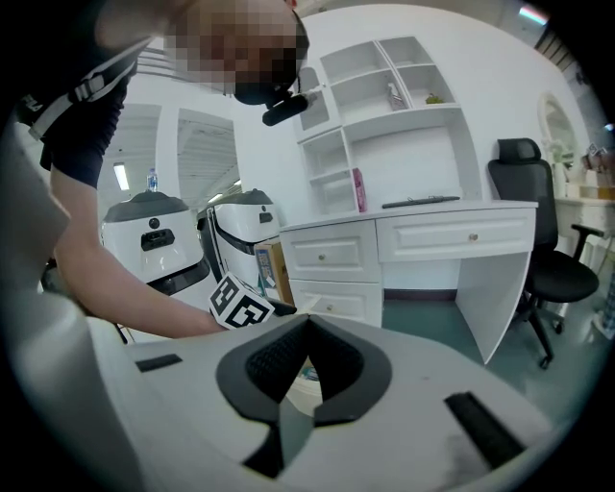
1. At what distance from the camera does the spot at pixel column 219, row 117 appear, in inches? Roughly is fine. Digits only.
60
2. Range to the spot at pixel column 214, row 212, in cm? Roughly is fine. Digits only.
105
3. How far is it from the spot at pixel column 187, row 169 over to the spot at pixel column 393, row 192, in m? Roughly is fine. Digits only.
4.41
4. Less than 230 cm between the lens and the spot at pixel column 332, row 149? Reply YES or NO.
YES
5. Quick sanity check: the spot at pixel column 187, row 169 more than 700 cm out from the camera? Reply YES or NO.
NO
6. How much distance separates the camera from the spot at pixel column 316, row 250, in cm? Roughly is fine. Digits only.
56
